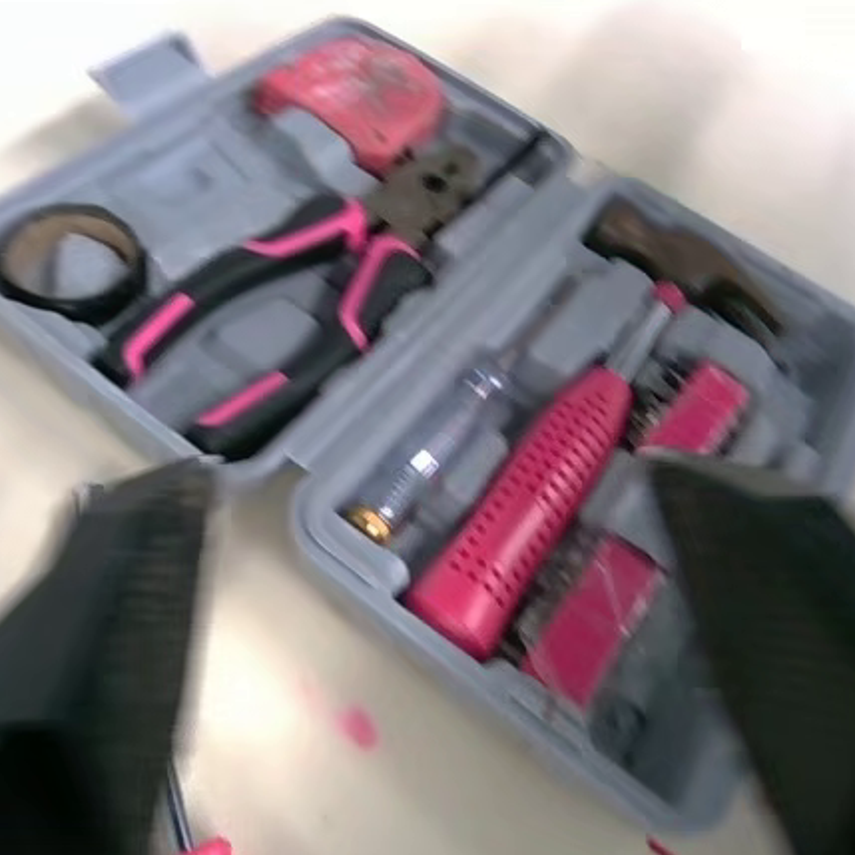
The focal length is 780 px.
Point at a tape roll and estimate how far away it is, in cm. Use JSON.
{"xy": [24, 260], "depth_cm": 21.0}
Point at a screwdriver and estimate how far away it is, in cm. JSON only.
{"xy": [431, 445], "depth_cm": 20.4}
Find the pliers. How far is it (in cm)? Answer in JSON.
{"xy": [383, 230], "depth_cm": 24.6}
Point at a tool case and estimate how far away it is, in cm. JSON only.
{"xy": [202, 170], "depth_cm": 24.9}
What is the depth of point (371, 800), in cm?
16.4
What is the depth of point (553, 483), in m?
0.20
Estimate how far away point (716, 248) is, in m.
0.27
